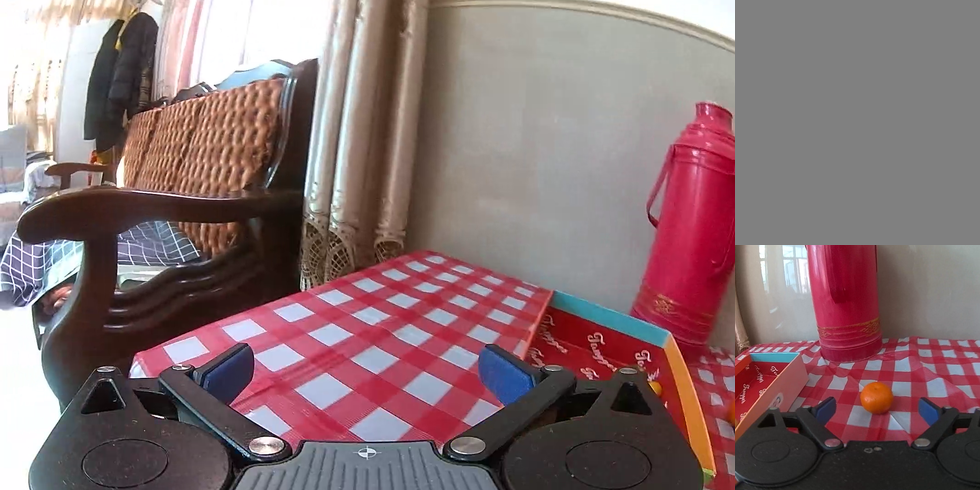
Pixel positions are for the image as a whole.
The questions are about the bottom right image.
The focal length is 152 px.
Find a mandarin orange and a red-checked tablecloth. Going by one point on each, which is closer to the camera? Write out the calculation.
Mandarin orange: at (876, 400), depth ≈ 17.2 cm
Red-checked tablecloth: at (963, 380), depth ≈ 22.7 cm
Depths: 17.2 < 22.7
Closer: mandarin orange
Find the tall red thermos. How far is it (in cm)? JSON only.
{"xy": [845, 306], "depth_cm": 24.8}
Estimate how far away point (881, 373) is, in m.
0.264
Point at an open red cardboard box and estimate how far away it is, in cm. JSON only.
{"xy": [779, 386], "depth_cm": 17.6}
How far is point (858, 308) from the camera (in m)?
0.259
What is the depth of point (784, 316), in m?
0.433
